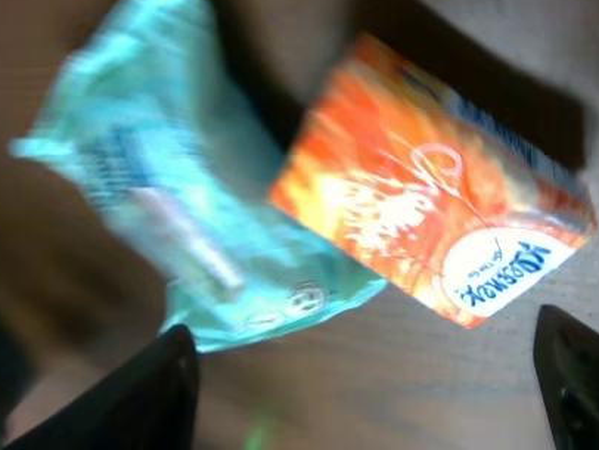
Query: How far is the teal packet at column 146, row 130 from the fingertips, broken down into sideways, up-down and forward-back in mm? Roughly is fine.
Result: left 53, up 32, forward 46
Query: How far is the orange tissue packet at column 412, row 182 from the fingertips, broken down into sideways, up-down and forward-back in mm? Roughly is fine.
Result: right 15, up 22, forward 36
